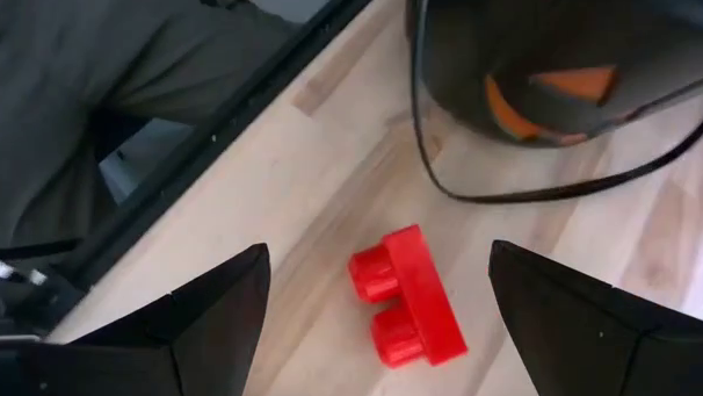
Query: between point [570, 195] and point [444, 381] which is further from camera
Result: Farther: point [570, 195]
Query: Estimate how far from the lens point [519, 264] is.
Result: It's roughly 9.0 centimeters from the lens.
Query: Say how far point [673, 94] is from point [693, 215].
Result: Approximately 16.0 centimeters.
Query: please estimate depth for point [693, 215]
Result: It's 24.5 centimeters away.
Query: Compared to point [673, 94], how much farther from the lens is point [459, 167]?
Result: Something like 9.2 centimeters.
Query: Depth reading at point [226, 142]?
Result: That's 21.1 centimeters.
